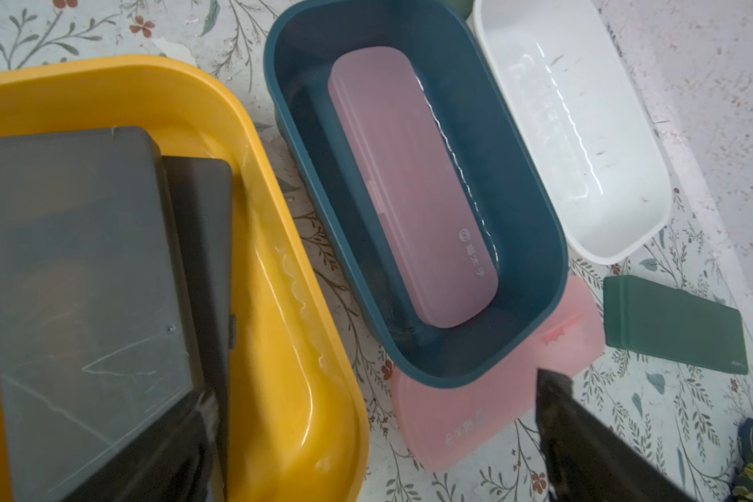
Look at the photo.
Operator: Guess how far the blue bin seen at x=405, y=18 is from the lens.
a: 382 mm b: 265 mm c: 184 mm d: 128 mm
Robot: b: 265 mm
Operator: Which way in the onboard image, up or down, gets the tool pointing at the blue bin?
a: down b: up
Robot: b: up
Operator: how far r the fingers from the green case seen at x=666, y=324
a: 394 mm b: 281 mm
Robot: a: 394 mm
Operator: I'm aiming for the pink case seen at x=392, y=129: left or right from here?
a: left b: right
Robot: b: right
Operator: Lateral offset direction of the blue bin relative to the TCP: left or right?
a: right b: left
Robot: a: right
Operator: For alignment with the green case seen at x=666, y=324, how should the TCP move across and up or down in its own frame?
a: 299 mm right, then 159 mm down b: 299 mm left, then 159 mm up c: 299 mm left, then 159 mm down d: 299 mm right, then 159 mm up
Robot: a: 299 mm right, then 159 mm down
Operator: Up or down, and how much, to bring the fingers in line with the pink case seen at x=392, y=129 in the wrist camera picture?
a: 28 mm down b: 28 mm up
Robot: b: 28 mm up
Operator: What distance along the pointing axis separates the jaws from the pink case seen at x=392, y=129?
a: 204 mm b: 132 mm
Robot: a: 204 mm
